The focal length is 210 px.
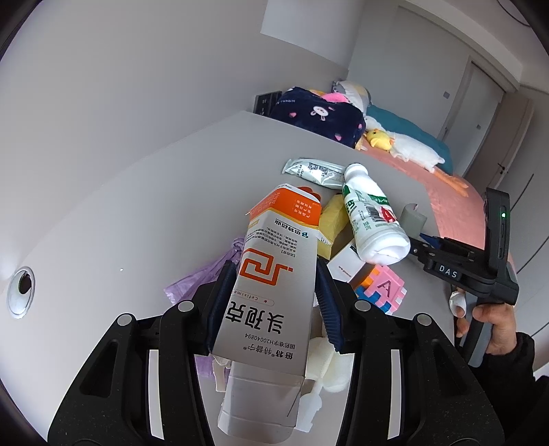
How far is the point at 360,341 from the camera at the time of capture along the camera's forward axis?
2.45 inches

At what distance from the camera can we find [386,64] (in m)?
1.876

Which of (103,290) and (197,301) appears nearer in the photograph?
(197,301)

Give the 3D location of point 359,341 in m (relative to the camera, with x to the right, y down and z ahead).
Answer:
(0.030, 0.044, 0.062)

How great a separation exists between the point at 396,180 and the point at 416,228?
0.733ft

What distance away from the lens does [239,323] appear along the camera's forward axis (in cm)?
7.6

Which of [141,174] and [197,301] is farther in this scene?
[141,174]

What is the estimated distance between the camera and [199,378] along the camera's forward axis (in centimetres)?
10.9

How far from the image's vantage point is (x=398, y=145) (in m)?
1.334

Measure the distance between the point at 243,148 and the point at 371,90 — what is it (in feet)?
9.045

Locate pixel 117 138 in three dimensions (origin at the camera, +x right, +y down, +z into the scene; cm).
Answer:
(-20.9, -10.6, 20.6)

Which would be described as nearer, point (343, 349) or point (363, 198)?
point (343, 349)

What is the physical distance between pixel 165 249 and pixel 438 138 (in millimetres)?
3328

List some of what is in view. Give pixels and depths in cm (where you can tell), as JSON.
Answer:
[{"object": "purple bag", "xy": [202, 274]}, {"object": "grey table", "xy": [138, 206], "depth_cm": 20.8}]

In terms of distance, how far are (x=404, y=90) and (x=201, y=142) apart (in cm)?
290.9

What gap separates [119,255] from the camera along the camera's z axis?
6.31 inches

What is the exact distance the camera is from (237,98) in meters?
0.433

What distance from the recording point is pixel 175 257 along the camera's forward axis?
6.96 inches
